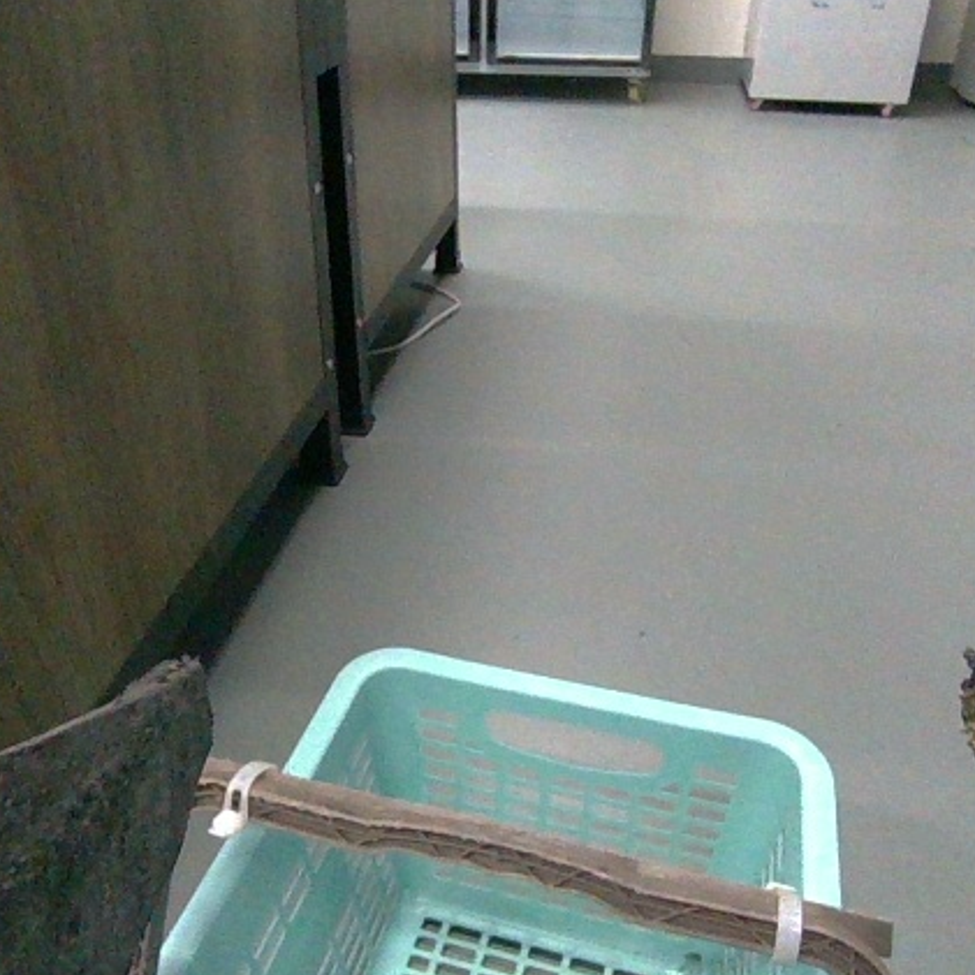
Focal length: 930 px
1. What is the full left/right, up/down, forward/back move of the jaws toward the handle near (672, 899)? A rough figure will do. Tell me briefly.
Shift 5 cm to the right, 19 cm down and 11 cm forward.
